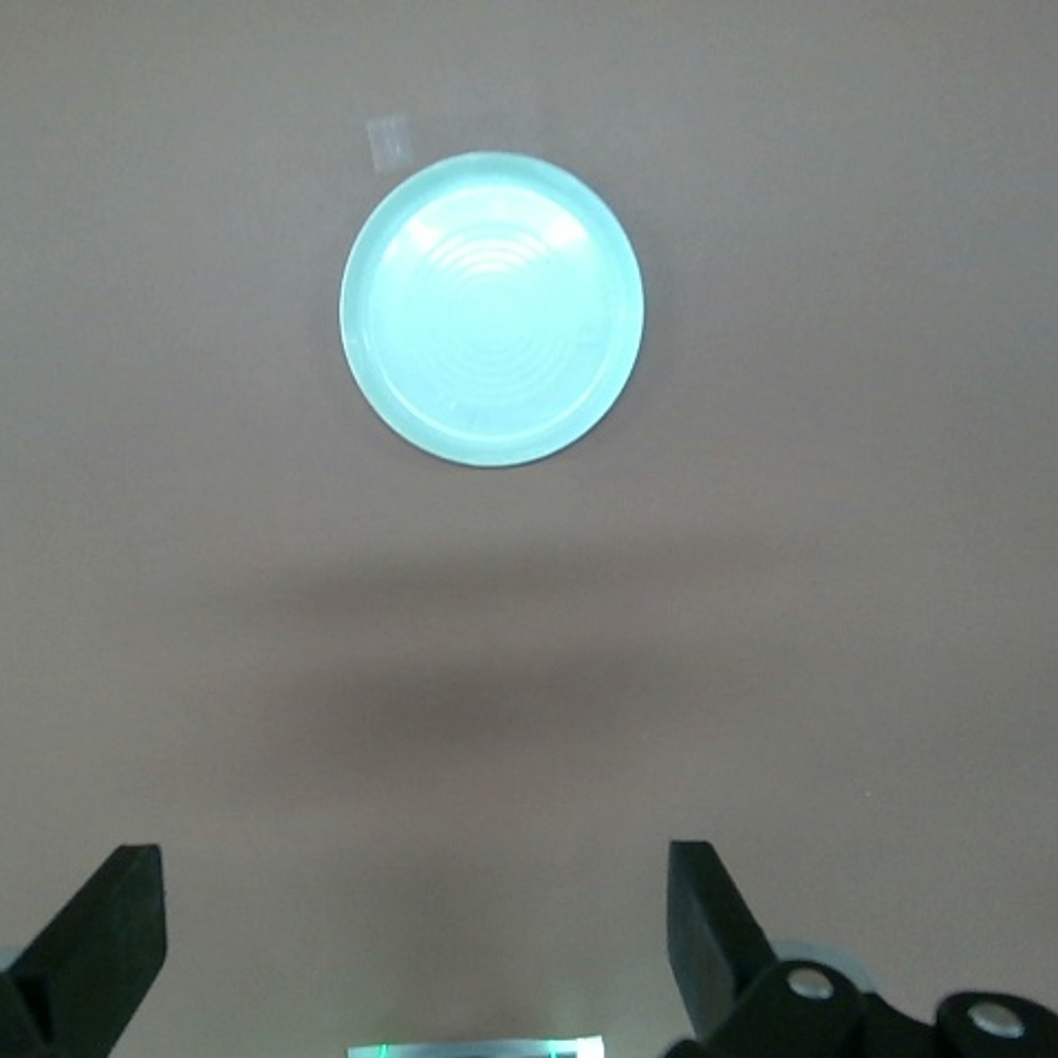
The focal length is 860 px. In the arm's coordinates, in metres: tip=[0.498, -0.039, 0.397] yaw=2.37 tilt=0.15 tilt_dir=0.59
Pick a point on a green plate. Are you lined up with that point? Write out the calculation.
Green plate: at (492, 307)
Spot straight below the gripper: (472, 489)
Offset right in the picture ~ 0.016 m
Offset up in the picture ~ 0.114 m
Picture right, in the arm's axes = (cos(yaw), sin(yaw)) = (cos(2.37), sin(2.37)) = (-0.717, 0.697)
Picture up, in the arm's axes = (-sin(yaw), cos(yaw)) = (-0.697, -0.717)
Move = offset right * picture right + offset up * picture up = 0.016 * (-0.717, 0.697) + 0.114 * (-0.697, -0.717) = (-0.091, -0.071) m
New position = tip + move = (0.498, -0.039) + (-0.091, -0.071) = (0.407, -0.110) m
Length of the move = sqrt((-0.091)**2 + (-0.071)**2) = 0.115 m
Lined up (within 0.02 m)? 0.115 >= 0.02, so no
